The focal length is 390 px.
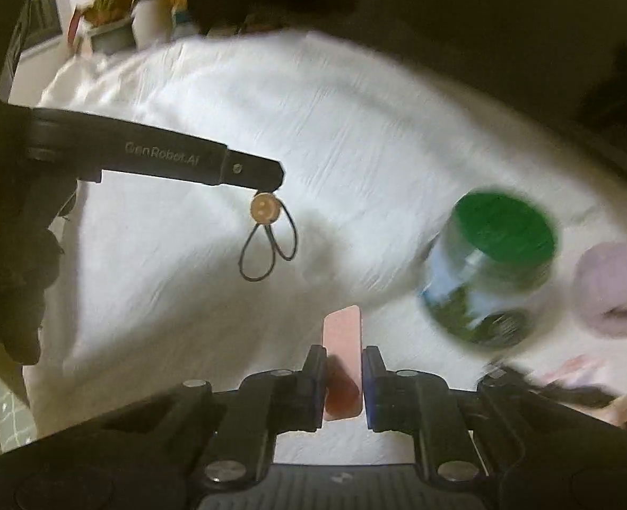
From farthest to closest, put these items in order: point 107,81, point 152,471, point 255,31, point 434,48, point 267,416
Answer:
point 255,31
point 107,81
point 434,48
point 267,416
point 152,471

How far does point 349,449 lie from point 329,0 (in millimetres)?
504

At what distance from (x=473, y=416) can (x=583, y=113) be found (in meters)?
0.277

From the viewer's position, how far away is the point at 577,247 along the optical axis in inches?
11.08

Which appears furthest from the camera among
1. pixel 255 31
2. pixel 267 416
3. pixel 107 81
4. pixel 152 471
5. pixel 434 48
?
pixel 255 31

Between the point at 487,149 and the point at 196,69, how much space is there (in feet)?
1.332

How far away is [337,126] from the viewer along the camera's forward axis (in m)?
0.360

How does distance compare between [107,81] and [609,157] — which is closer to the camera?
[609,157]

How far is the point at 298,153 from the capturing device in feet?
1.137

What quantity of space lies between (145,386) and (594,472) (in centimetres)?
24.7

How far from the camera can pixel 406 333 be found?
9.95 inches

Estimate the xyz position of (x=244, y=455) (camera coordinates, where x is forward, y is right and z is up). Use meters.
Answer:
(0.061, -0.012, -0.034)

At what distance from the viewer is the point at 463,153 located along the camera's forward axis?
1.054 feet

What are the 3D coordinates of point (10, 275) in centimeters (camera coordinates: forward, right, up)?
(13.6, -13.2, -0.8)

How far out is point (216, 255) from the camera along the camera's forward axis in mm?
306

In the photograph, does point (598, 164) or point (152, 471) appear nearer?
point (152, 471)

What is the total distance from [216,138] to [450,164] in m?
0.242

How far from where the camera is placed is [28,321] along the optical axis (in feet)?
0.505

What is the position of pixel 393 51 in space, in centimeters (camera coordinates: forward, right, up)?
(40.0, 8.6, 22.8)

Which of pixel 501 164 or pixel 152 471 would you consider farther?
pixel 501 164

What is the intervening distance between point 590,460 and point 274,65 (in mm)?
497

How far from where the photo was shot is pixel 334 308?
0.831 ft

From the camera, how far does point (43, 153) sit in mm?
121
